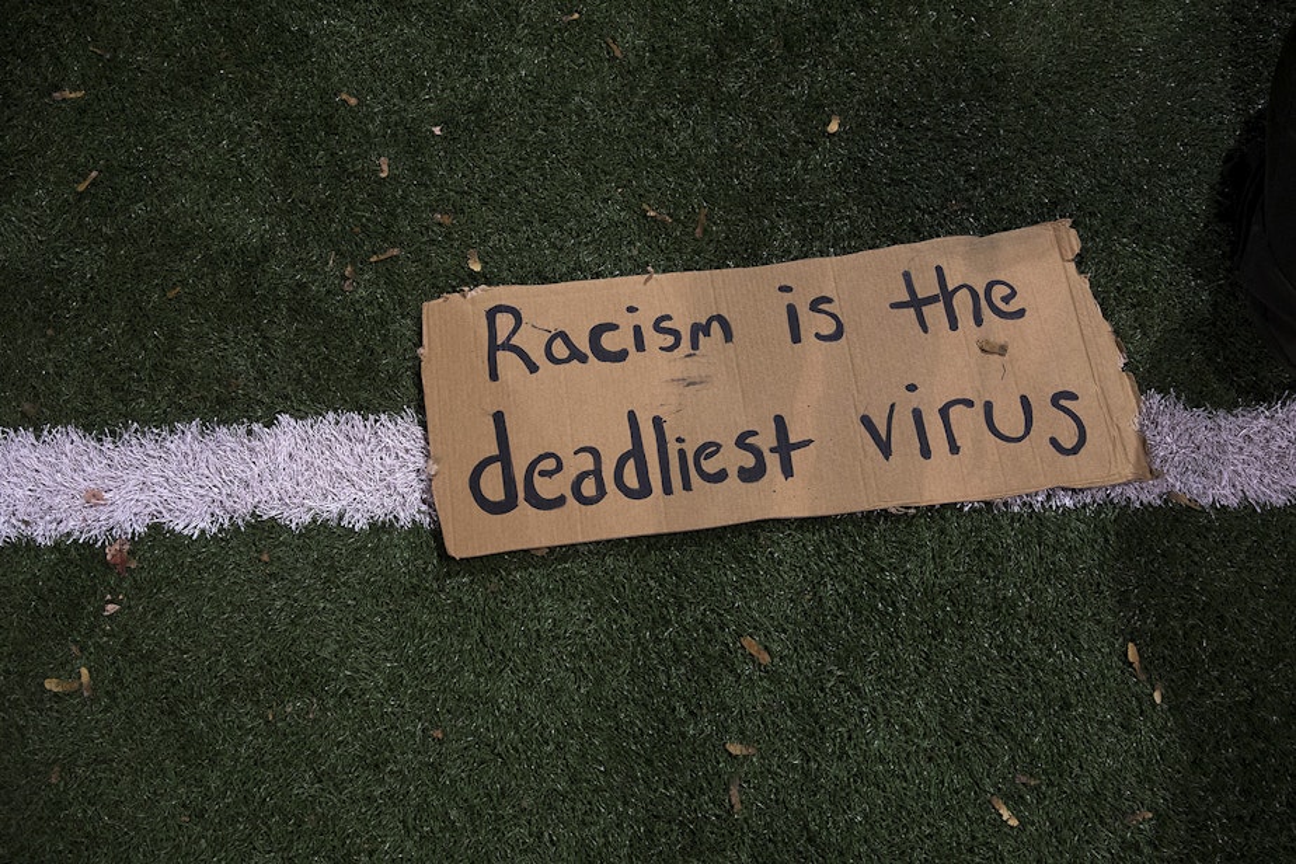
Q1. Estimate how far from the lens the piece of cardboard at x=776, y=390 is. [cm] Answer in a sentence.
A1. The depth of the piece of cardboard at x=776, y=390 is 84.3 centimetres.

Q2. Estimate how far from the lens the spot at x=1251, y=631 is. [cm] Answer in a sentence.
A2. The depth of the spot at x=1251, y=631 is 81.0 centimetres.

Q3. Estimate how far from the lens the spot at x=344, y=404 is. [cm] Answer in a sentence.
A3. The depth of the spot at x=344, y=404 is 82.8 centimetres.

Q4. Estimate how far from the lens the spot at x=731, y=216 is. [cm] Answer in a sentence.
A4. The depth of the spot at x=731, y=216 is 88.4 centimetres.

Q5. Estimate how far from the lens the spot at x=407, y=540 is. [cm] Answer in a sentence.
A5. The depth of the spot at x=407, y=540 is 80.5 centimetres.

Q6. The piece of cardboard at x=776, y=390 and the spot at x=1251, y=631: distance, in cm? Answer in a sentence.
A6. The piece of cardboard at x=776, y=390 and the spot at x=1251, y=631 are 47.3 centimetres apart.

